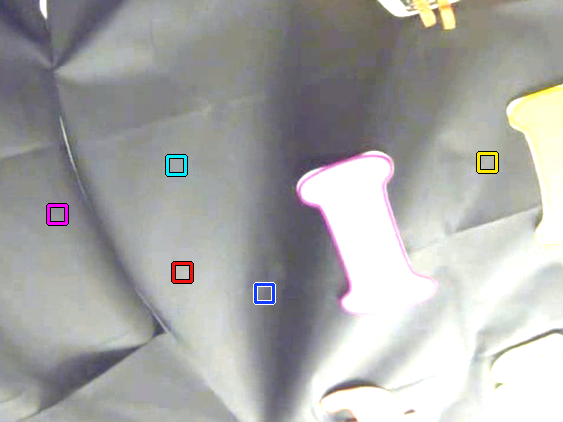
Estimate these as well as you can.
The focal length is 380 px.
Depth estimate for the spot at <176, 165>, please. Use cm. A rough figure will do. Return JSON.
{"answer_cm": 63}
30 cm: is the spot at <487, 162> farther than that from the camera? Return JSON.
{"answer": true}
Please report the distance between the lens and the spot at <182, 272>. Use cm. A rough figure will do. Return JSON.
{"answer_cm": 70}
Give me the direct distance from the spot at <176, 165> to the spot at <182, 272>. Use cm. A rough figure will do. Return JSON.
{"answer_cm": 23}
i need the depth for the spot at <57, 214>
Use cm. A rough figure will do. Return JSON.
{"answer_cm": 58}
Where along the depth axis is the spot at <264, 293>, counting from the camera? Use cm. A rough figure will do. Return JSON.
{"answer_cm": 73}
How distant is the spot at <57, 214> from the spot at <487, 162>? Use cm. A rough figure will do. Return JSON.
{"answer_cm": 71}
